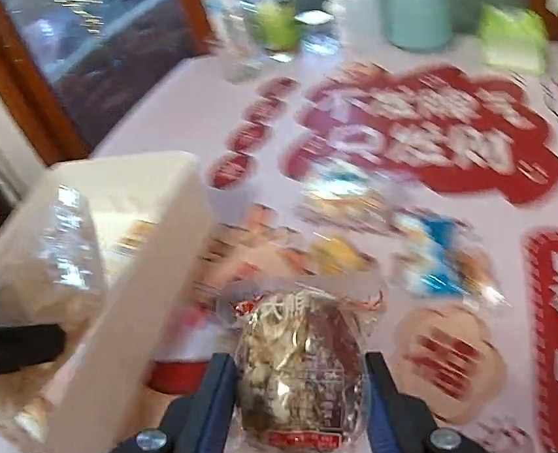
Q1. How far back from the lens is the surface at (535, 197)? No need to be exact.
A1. 33 centimetres

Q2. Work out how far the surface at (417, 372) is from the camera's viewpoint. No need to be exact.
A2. 25 centimetres

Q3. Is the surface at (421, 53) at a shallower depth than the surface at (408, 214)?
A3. no

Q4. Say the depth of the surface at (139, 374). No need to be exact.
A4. 30 centimetres

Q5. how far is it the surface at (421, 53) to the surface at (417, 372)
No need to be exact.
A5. 52 centimetres

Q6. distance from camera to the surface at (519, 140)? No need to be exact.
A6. 38 centimetres

